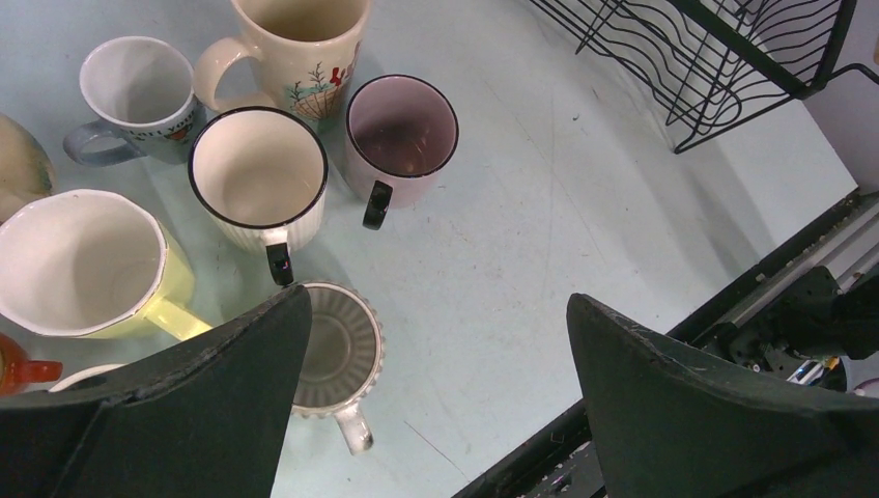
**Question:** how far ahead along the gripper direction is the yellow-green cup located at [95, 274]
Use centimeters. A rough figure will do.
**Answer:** The forward distance from the fingertips along the approach axis to the yellow-green cup located at [95, 274] is 11cm.

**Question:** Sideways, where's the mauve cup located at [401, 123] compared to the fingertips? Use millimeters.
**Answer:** The left/right gap between the gripper fingers and the mauve cup located at [401, 123] measures 34mm to the left.

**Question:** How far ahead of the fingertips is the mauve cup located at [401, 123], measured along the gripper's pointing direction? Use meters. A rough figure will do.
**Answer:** Along the gripper's pointing direction, the mauve cup located at [401, 123] lies ahead of the fingertips by 0.27m.

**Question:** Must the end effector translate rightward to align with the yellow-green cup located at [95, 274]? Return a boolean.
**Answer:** false

